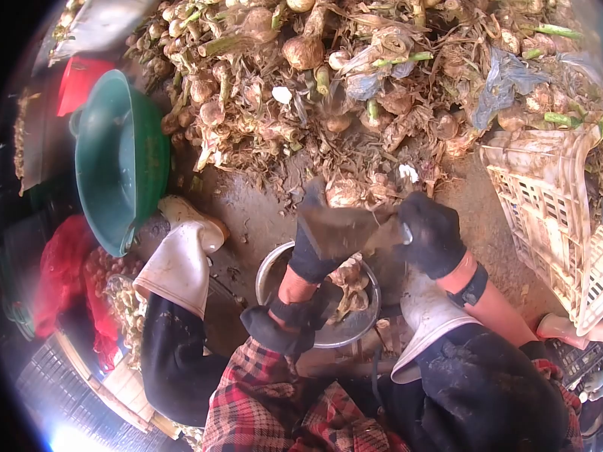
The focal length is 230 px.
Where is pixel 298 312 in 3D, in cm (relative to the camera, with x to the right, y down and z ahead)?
(-0.5, 10.2, 26.0)

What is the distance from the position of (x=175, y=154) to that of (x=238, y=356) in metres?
0.524

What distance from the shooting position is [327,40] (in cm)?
25.9

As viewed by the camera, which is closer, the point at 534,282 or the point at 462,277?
the point at 462,277

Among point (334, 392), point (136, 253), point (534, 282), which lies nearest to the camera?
point (334, 392)

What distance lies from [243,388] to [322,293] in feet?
0.517

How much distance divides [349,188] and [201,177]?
45.3cm

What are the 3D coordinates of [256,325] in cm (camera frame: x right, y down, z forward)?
(-5.6, 11.7, 25.6)

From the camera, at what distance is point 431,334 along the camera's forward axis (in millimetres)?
229

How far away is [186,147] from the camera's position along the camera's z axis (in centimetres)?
52.0

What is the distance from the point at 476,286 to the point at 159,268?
539mm

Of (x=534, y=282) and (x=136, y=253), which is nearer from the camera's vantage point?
(x=534, y=282)

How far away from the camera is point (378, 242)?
0.722ft

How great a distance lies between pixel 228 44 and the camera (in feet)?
0.763

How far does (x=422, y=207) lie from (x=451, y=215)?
3.9 centimetres

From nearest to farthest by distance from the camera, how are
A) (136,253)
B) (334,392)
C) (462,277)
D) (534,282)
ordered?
(462,277), (334,392), (534,282), (136,253)

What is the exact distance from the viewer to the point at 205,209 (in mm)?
593

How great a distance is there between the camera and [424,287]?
14.74 inches

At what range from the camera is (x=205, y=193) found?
0.577 m

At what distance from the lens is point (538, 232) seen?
0.251m

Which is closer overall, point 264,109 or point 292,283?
point 292,283

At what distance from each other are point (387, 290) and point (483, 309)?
1.053 ft

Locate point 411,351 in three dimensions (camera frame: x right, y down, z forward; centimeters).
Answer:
(13.7, 16.3, 24.1)
